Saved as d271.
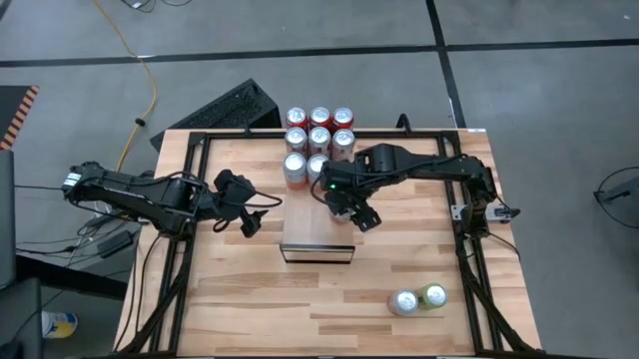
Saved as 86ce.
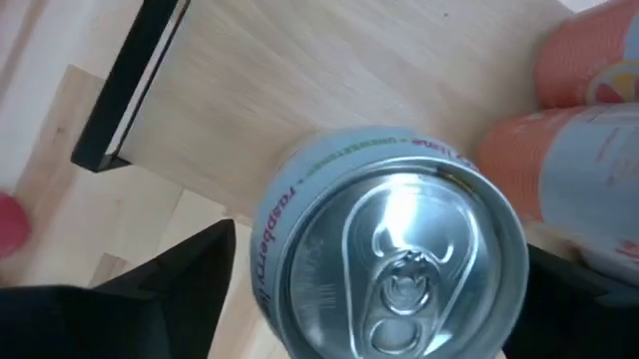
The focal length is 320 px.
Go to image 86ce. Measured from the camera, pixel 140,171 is 311 millimetres away.
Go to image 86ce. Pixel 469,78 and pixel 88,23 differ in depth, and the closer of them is pixel 469,78.
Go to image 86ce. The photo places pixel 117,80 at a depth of 132 millimetres.
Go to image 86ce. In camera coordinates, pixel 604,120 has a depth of 126 millimetres.
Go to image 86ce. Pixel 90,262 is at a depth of 313 millimetres.
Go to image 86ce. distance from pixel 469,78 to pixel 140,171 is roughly 293 millimetres
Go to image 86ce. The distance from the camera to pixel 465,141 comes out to 196 millimetres.
